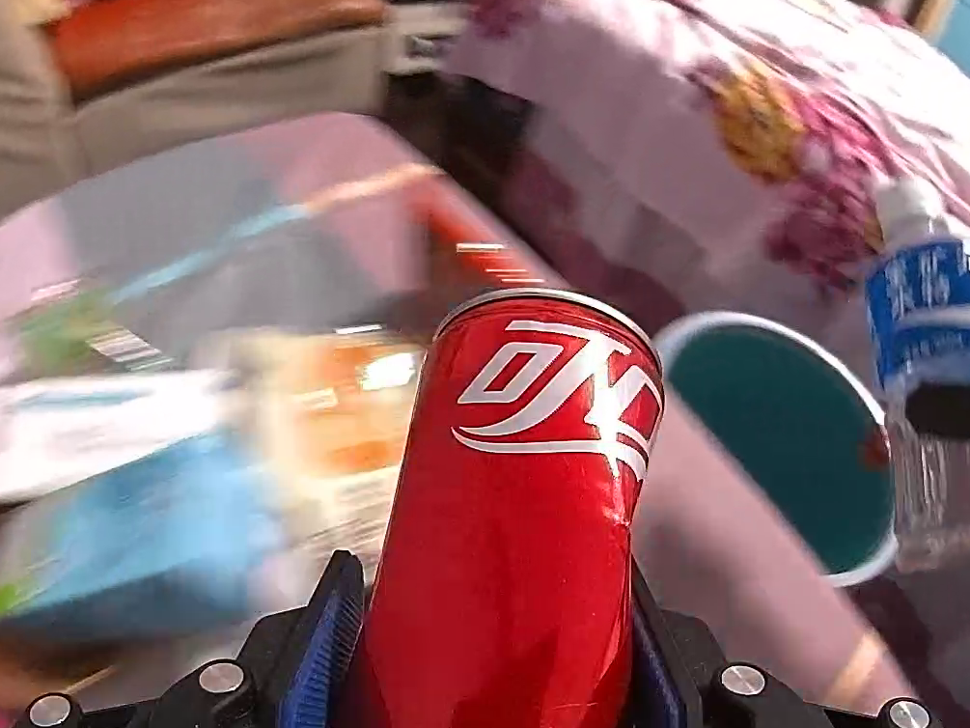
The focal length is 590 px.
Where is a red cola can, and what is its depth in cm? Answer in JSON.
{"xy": [485, 687], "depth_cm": 8.2}
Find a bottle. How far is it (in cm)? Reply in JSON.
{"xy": [968, 500], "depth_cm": 14.9}
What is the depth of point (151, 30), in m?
0.758
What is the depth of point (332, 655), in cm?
9.4
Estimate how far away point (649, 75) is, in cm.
52.7
